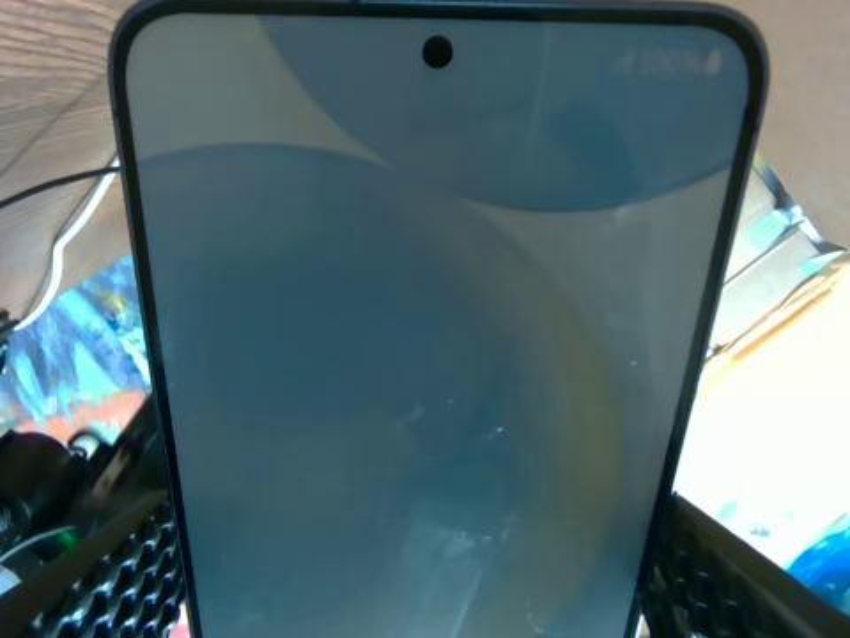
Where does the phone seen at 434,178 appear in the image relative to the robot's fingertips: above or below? above
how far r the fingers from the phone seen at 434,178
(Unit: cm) 5.7
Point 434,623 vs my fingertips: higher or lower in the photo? lower
